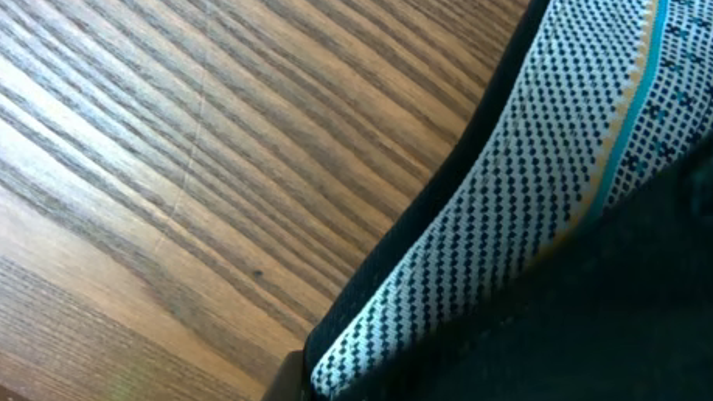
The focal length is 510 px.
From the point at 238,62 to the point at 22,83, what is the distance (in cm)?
6.9

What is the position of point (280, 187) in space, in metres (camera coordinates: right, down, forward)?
(-0.025, -0.004, 0.162)

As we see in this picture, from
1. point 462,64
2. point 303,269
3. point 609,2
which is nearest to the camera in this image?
point 609,2

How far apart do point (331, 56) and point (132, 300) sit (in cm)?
11.5

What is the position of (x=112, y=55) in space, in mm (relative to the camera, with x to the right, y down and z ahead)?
(-73, -43, 146)

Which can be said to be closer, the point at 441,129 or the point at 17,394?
the point at 441,129

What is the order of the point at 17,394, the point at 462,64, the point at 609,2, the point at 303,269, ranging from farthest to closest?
the point at 17,394, the point at 303,269, the point at 462,64, the point at 609,2

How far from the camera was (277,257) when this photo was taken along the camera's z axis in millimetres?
173

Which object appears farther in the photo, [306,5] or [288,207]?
[288,207]

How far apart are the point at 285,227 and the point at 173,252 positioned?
0.041 metres

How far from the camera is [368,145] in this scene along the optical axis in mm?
156

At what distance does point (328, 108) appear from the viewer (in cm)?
15.1

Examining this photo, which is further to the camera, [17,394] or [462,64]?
[17,394]

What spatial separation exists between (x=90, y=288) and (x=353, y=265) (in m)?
0.097

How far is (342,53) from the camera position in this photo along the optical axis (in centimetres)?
14.5

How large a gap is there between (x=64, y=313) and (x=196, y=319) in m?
0.052

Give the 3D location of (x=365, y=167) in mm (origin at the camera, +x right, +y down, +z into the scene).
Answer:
(3, -10, 159)

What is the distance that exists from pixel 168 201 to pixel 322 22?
7.7 cm

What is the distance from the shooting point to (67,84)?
150mm

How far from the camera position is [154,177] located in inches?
6.37

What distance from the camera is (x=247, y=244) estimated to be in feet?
0.561

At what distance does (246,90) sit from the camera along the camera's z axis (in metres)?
0.150

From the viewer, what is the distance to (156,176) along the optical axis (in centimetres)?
16.2
